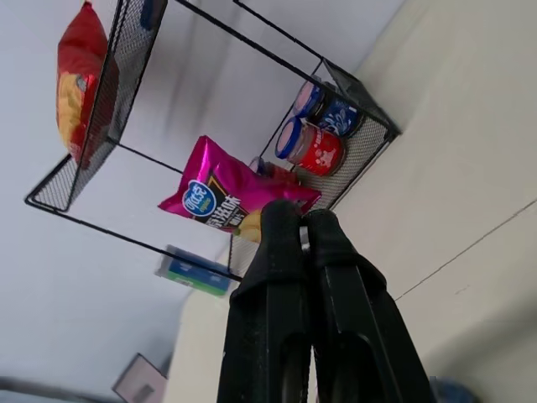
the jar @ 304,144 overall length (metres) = 0.09
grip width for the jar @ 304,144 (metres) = 0.06
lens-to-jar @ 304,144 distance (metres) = 0.44
